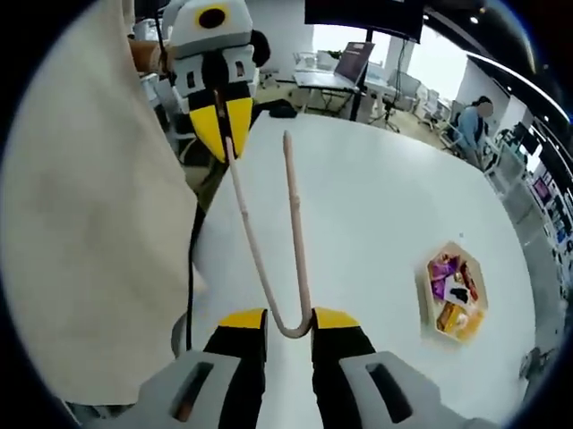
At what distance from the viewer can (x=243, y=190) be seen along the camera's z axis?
1.205ft

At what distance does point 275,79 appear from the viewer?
3594mm

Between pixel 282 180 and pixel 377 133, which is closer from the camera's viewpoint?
pixel 282 180

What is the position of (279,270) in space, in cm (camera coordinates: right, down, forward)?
(-1.5, 7.5, 27.5)

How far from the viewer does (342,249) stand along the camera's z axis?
0.301 meters

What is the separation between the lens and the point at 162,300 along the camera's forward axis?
0.522 ft

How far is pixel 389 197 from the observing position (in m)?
0.386

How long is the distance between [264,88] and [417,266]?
4.187m

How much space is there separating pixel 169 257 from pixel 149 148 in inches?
5.32

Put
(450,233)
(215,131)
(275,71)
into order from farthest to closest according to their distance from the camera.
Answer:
(275,71) > (450,233) > (215,131)

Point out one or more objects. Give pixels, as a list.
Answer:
- container [456,293]

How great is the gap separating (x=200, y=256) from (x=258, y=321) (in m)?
0.232

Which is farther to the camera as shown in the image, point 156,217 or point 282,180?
point 282,180

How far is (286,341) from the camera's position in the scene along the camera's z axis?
21.3 centimetres

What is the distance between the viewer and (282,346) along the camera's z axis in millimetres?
209

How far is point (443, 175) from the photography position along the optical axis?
0.487m

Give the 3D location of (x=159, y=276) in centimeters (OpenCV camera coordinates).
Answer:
(-14.1, 6.1, 16.3)

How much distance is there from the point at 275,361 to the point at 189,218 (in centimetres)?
23.1
